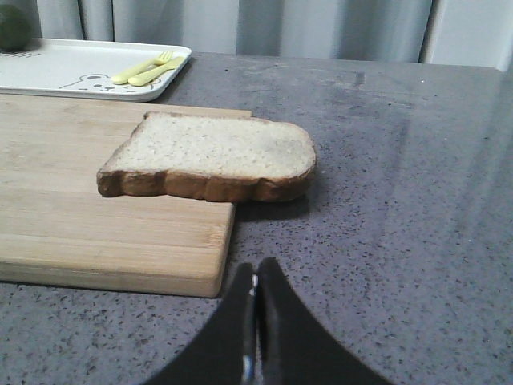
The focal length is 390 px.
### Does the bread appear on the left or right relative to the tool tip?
Left.

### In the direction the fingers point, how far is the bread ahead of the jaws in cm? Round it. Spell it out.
Sixteen centimetres.

